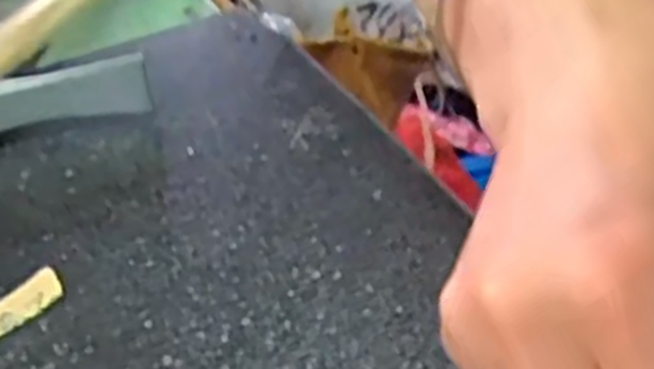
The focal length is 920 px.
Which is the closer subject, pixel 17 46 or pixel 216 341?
pixel 216 341

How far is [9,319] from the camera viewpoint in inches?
10.83

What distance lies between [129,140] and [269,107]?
0.172ft

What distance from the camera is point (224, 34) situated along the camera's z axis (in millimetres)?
393

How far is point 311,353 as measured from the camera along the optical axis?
259mm

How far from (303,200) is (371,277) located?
4.2cm

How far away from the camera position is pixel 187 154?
1.084ft

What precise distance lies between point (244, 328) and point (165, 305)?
0.085 feet

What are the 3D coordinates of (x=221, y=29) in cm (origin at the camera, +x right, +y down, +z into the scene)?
(-4.5, -6.6, 39.6)

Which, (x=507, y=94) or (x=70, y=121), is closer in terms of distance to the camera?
(x=507, y=94)

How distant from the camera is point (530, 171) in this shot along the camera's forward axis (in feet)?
0.614

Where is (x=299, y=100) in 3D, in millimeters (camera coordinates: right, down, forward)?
(-10, -32, 353)

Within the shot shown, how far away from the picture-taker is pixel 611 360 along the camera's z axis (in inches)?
5.99

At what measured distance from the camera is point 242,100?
356 millimetres

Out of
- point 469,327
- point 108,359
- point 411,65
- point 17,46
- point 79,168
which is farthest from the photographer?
point 411,65

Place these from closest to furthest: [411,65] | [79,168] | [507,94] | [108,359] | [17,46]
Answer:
[507,94] < [108,359] < [79,168] < [17,46] < [411,65]

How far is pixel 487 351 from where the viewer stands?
0.173 meters

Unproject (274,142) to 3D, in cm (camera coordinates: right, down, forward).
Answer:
(-1.9, -1.5, 33.4)

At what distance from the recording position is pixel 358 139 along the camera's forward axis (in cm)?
33.1

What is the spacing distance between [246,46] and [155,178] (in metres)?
0.088

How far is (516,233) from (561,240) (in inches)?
0.51

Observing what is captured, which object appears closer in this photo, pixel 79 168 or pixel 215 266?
pixel 215 266

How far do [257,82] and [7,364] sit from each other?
14.8 centimetres
